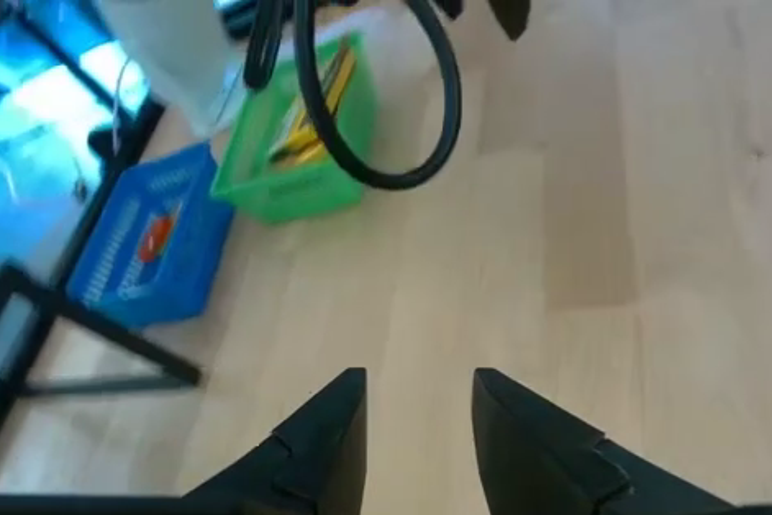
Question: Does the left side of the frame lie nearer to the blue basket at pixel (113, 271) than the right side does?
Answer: yes

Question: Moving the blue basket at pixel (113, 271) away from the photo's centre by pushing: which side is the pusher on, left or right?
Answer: right

